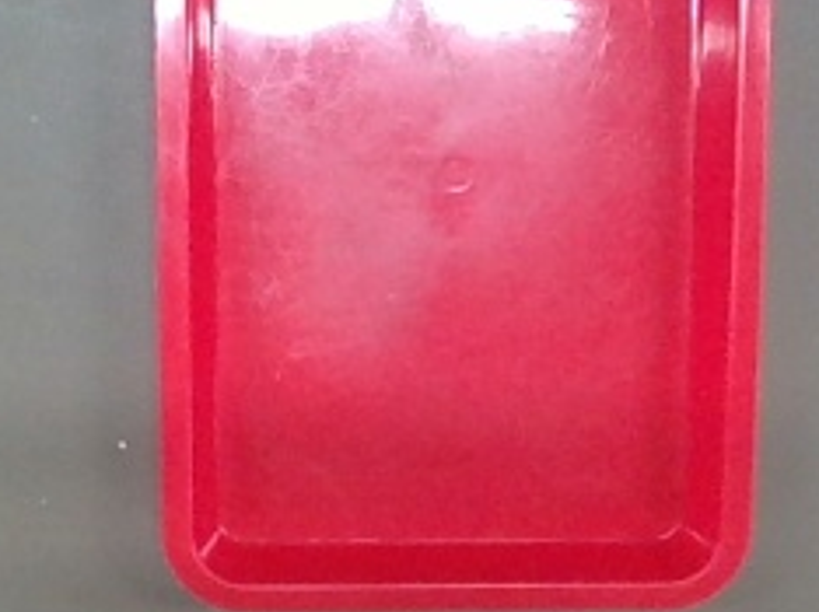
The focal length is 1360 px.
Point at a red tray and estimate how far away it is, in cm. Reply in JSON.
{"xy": [463, 82], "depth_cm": 61.1}
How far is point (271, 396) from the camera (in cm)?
62.7
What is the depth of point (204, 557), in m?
0.612
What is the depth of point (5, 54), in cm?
61.0
